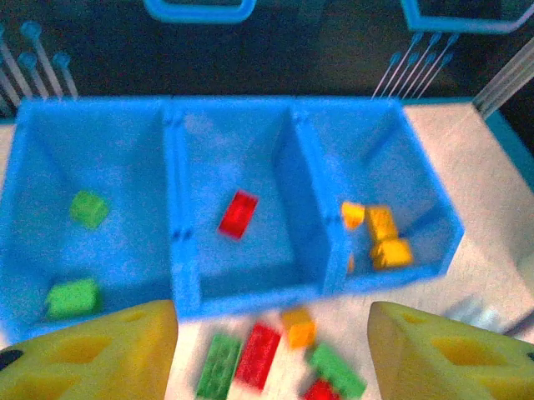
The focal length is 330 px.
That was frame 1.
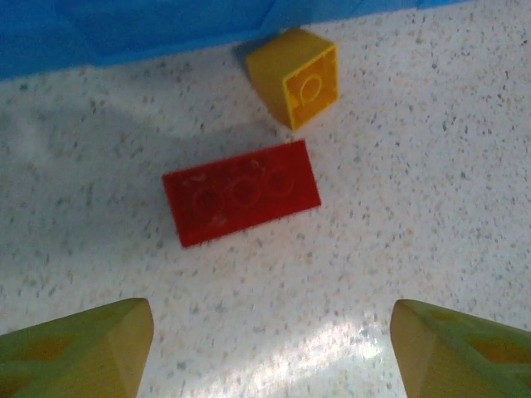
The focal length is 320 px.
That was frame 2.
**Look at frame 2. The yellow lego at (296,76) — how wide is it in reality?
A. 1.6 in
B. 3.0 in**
A.

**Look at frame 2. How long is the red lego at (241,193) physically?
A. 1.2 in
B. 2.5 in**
B.

